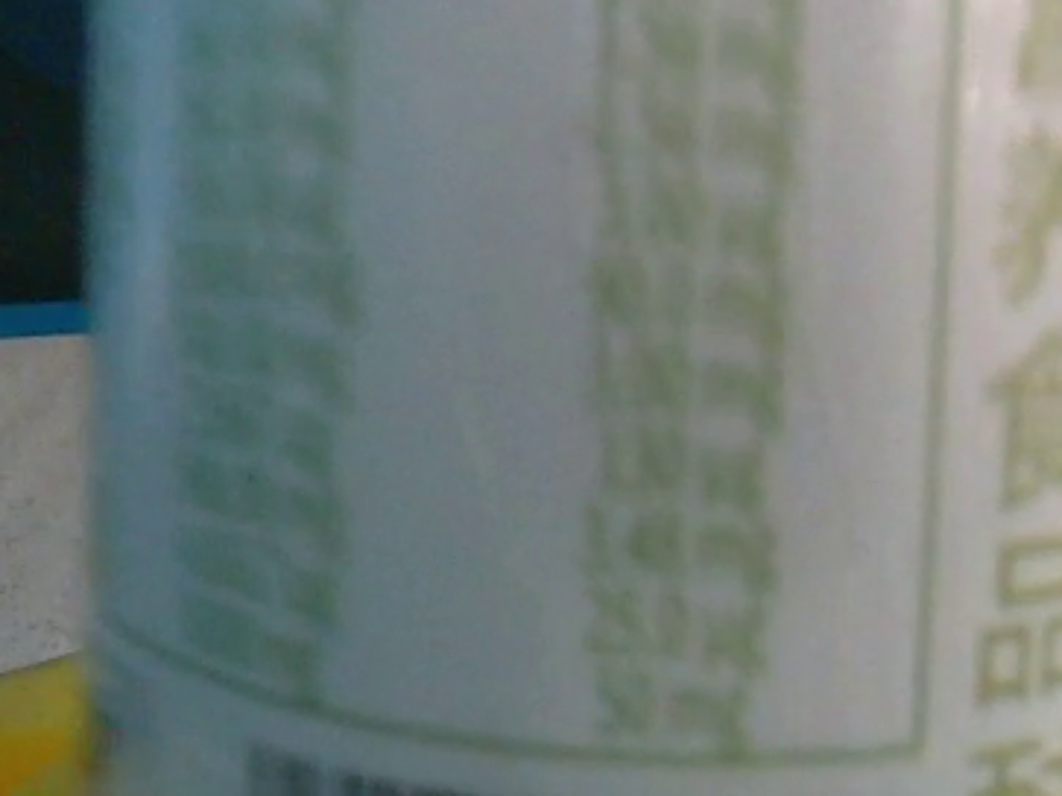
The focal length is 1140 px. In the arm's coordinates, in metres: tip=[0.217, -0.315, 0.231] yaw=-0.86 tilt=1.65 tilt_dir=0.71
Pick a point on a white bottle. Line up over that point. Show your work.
White bottle: pixel (636, 206)
Spot straight below the gripper: below the image
Error right in the image ≈ -0.001 m
Error up in the image ≈ -0.027 m (measured parallel to the ground, though from here the point appears above the landing spot)
Image right, in the arm's axes = (cos(yaw), sin(yaw)) = (cos(-0.86), sin(-0.86)) = (0.652, -0.758)
Image up, in the arm's axes = (-sin(yaw), cos(yaw)) = (0.758, 0.652)
Move = error right × image right + error up × image up = -0.001 × (0.652, -0.758) + (-0.027) × (0.758, 0.652) = (-0.021, -0.017) m
Goal = tip + move = (0.217, -0.315) + (-0.021, -0.017) = (0.196, -0.332) m
Distance to move = √((-0.021)² + (-0.017)²) = 0.027 m
Lined up already (within 0.02 m)? 0.027 ≥ 0.02, so no
